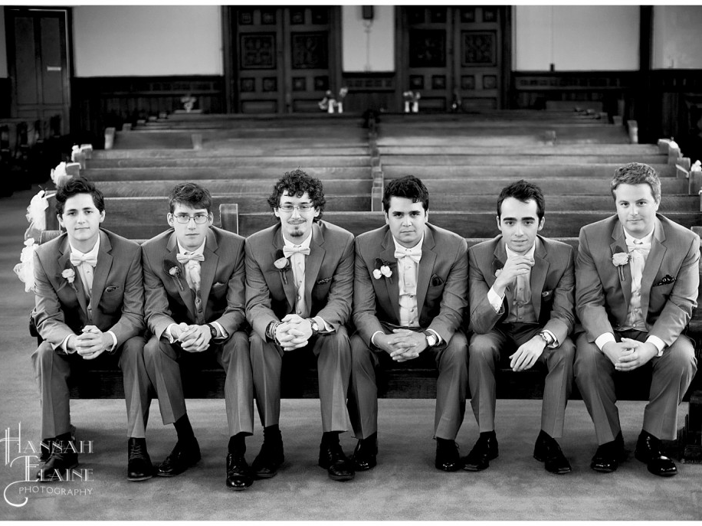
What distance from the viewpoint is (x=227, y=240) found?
3.47m

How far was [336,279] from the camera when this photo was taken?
3470mm

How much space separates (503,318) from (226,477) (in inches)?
44.5

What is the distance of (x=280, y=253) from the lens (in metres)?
3.44

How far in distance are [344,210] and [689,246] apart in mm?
2023

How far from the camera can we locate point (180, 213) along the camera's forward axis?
3389 millimetres

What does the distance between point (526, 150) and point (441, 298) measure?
2872 mm

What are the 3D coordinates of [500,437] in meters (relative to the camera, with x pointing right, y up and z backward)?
(0.56, -0.66, -3.54)

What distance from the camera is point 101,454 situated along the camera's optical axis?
3412mm

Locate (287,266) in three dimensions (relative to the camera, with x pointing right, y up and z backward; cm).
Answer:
(-23, -1, -344)

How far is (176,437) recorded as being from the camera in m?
3.59

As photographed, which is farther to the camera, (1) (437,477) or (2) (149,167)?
(2) (149,167)

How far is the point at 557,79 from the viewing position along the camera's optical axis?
1402 centimetres

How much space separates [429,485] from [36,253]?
1.61 meters

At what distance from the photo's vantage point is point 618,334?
131 inches

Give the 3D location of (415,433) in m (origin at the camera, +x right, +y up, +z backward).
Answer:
(0.25, -0.65, -3.60)

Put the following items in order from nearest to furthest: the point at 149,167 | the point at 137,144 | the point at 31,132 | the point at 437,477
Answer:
1. the point at 437,477
2. the point at 149,167
3. the point at 137,144
4. the point at 31,132

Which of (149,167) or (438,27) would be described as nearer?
(149,167)

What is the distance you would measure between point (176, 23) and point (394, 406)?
11.3 m

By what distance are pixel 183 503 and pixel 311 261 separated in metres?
0.98

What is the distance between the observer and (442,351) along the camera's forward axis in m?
3.26

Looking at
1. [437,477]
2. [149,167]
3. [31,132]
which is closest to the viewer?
[437,477]

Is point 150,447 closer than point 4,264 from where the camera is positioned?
Yes
